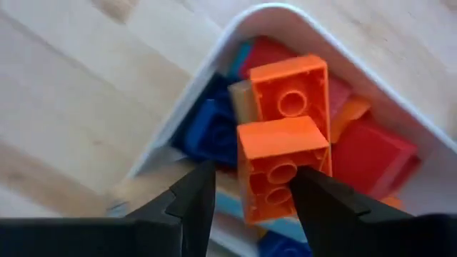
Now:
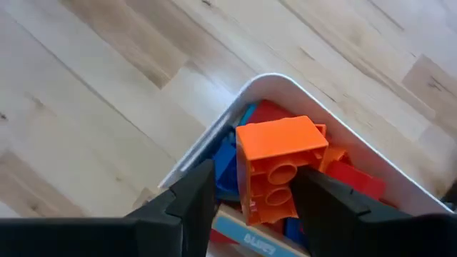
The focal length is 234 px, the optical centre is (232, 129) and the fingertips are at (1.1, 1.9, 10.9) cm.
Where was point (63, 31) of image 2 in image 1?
out of view
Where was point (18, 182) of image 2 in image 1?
out of view
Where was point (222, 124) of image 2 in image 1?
[209, 77]
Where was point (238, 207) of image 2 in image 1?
[233, 174]
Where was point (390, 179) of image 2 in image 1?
[423, 140]
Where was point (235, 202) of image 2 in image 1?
[227, 164]
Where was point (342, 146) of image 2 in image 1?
[365, 98]
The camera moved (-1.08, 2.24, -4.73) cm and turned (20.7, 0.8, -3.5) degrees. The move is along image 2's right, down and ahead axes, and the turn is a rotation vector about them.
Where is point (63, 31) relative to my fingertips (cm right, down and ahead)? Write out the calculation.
Same point in image 1: out of view, so can't triangulate
Depth ≈ 23.8 cm
Right of the camera ≈ -17.5 cm
Down from the camera ≈ -10.2 cm
Offset = (right, down, depth) − fingertips = (-17.5, -10.2, 23.8) − (1.1, 1.9, 10.9) = (-18.6, -12.1, 12.9) cm
Between the fingers? no
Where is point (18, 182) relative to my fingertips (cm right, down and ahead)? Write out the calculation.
Same point in image 1: out of view, so can't triangulate
Depth ≈ 22.1 cm
Right of the camera ≈ -20.5 cm
Down from the camera ≈ 5.0 cm
Offset = (right, down, depth) − fingertips = (-20.5, 5.0, 22.1) − (1.1, 1.9, 10.9) = (-21.6, 3.1, 11.2) cm
Between the fingers? no
